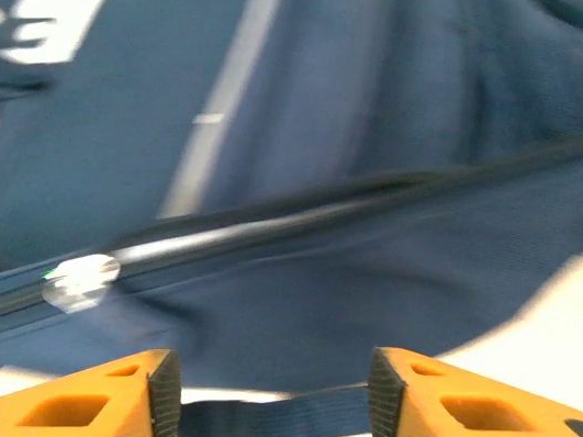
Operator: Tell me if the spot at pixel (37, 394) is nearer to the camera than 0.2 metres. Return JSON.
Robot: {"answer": true}
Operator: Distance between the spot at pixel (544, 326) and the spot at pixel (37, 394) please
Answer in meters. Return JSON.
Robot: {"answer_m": 0.241}
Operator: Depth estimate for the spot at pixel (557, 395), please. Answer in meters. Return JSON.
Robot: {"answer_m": 0.226}
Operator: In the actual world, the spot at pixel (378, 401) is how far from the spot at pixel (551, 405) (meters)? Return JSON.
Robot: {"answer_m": 0.032}
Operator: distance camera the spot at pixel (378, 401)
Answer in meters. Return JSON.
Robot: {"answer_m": 0.091}
